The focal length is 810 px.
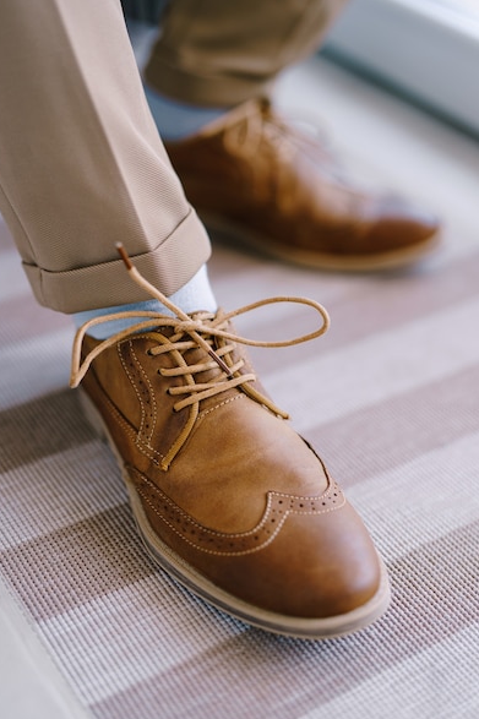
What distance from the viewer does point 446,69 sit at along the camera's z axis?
135cm

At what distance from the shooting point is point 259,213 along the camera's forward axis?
3.46 feet

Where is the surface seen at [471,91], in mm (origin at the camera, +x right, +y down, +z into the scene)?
(376, -436, 1321)

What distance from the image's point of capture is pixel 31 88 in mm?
571

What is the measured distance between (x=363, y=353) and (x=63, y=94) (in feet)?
1.53

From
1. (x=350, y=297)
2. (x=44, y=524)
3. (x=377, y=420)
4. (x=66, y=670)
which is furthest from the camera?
(x=350, y=297)

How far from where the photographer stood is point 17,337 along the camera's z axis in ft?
2.93

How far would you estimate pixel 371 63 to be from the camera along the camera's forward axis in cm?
152

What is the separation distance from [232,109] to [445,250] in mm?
336

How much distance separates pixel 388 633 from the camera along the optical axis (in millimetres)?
604

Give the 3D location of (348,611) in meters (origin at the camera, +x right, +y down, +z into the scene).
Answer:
(0.07, 0.17, 0.56)

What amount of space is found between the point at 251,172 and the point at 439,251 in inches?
10.3

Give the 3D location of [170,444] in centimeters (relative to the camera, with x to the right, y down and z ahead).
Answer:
(-5, 7, 64)

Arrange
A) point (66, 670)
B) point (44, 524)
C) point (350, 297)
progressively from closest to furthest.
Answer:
point (66, 670)
point (44, 524)
point (350, 297)

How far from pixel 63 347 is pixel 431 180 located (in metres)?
0.67

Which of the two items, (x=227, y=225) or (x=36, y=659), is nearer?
(x=36, y=659)

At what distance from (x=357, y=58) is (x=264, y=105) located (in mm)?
563

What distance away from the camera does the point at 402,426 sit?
0.81m

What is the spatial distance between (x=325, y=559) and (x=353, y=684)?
89mm

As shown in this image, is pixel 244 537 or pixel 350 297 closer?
pixel 244 537

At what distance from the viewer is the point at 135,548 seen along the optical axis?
2.16 feet

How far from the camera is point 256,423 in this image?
2.10 ft

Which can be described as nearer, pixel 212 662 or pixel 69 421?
pixel 212 662
